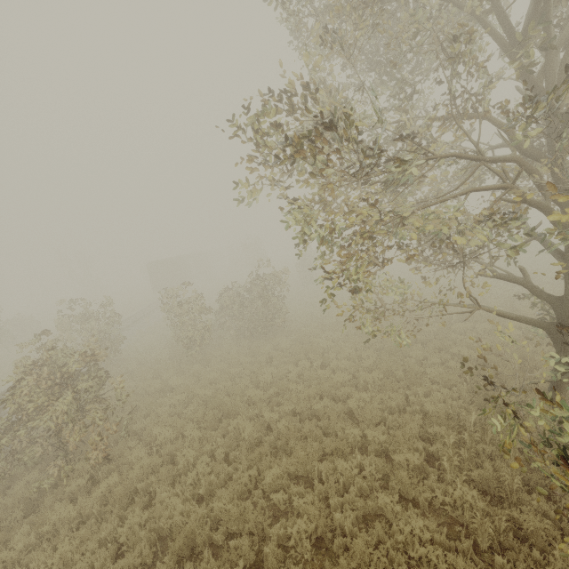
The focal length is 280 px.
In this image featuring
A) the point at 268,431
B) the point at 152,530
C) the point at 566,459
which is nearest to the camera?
the point at 566,459

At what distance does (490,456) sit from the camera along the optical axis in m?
6.93

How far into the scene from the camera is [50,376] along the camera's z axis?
8.99 m

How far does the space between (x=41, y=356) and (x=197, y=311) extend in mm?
6661

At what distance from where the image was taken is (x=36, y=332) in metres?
27.7

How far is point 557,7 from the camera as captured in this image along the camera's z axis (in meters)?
5.89

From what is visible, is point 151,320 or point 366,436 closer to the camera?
point 366,436

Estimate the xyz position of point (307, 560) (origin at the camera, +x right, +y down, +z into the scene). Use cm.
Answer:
(43, 527, 543)

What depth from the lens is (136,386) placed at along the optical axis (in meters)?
13.7

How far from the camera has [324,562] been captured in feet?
17.6

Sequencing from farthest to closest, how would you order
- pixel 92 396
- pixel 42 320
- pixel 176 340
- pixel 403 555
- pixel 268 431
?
pixel 42 320
pixel 176 340
pixel 92 396
pixel 268 431
pixel 403 555

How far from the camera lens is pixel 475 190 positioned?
204 inches

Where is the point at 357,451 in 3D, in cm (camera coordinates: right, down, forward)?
(202, 458, 782)

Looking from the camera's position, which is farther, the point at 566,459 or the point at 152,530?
the point at 152,530

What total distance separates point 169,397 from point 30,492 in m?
4.68

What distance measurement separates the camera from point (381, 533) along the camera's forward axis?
5406mm

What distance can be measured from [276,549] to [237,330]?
12949 millimetres

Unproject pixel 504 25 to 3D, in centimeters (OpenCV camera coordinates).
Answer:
(455, -536, 588)

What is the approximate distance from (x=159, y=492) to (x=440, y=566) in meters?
6.25

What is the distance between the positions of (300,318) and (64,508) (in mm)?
14830

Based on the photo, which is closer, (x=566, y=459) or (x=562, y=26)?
(x=566, y=459)

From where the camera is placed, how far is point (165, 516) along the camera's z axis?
6594 millimetres

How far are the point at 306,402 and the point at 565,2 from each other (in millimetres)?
11556
